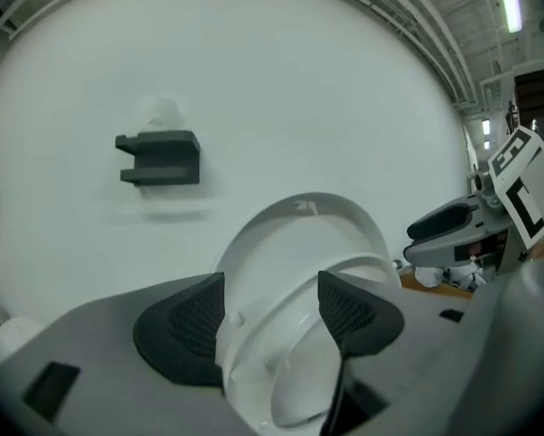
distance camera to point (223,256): 162 mm.
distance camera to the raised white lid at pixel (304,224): 234 mm.
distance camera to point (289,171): 397 mm.
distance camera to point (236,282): 193 mm.
